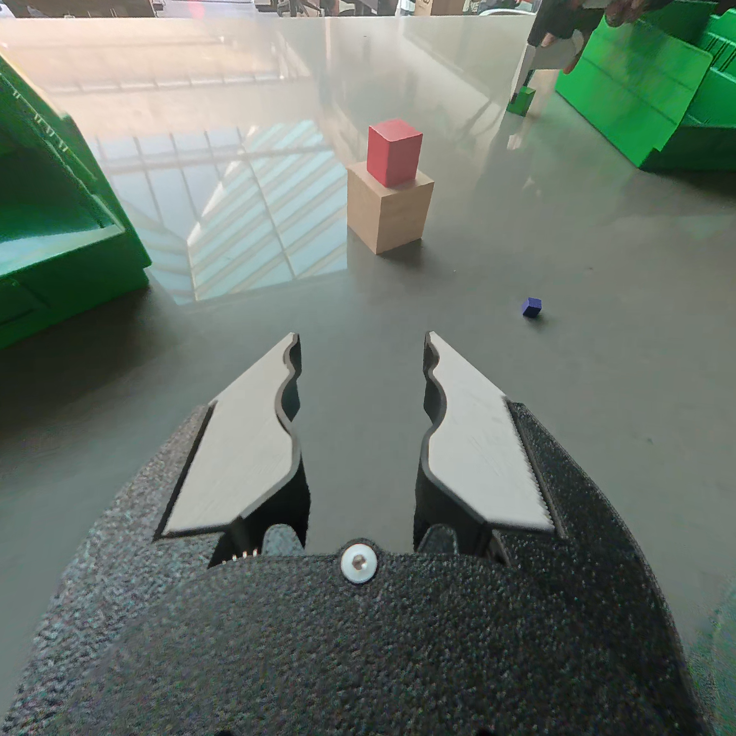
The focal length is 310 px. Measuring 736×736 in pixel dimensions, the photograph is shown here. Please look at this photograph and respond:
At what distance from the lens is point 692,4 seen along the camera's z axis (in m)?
0.447

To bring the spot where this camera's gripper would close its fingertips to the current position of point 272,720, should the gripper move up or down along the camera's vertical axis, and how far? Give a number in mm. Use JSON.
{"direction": "down", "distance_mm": 57}

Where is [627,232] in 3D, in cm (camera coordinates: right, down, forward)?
(26.1, -13.7, 31.0)

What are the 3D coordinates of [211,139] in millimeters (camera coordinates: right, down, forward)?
(-181, -263, 356)

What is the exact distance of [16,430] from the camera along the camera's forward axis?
170 mm

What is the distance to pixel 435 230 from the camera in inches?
11.50

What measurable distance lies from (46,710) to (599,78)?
686mm

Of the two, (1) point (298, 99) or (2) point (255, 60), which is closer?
(1) point (298, 99)

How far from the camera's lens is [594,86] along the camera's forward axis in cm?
43.4

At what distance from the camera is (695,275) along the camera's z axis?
28.0cm

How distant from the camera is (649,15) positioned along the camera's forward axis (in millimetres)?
452

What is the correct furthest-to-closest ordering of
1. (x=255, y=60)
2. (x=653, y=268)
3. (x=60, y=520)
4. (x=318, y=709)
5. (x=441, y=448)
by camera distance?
(x=255, y=60) > (x=653, y=268) > (x=60, y=520) > (x=441, y=448) > (x=318, y=709)

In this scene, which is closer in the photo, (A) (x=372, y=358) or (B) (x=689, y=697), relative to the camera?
(B) (x=689, y=697)

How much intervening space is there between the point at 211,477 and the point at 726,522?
0.844 ft

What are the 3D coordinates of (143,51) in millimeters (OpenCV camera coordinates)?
(-356, -502, 490)

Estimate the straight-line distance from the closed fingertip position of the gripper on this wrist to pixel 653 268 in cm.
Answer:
30.0

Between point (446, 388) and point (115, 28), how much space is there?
34.69 inches

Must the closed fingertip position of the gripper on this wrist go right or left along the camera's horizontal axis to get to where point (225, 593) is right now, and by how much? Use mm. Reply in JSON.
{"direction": "left", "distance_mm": 22}

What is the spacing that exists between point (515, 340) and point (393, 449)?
0.125 meters

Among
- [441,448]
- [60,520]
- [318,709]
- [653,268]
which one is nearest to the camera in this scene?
[318,709]

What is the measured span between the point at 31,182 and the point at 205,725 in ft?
1.455

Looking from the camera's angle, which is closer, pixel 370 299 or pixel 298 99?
pixel 370 299

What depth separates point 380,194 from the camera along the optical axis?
228 mm

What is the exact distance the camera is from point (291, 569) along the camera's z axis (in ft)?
0.167

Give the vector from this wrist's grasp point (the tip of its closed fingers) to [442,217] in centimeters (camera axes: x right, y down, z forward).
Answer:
(7.4, -13.4, 15.2)

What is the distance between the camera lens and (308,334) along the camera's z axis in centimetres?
21.8
